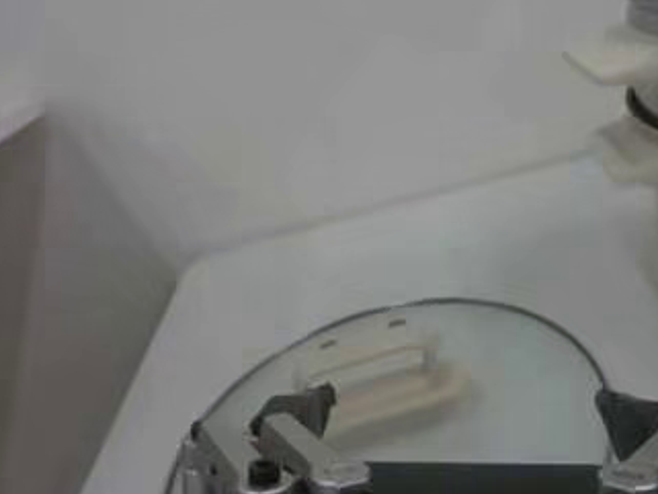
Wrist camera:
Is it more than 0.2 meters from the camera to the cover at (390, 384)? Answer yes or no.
yes

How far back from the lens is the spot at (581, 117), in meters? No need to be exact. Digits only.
0.68

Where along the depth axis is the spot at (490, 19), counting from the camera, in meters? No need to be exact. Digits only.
0.64

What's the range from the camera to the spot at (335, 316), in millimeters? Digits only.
567

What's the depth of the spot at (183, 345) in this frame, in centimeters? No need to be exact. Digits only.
60

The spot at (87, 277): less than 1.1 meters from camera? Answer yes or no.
yes

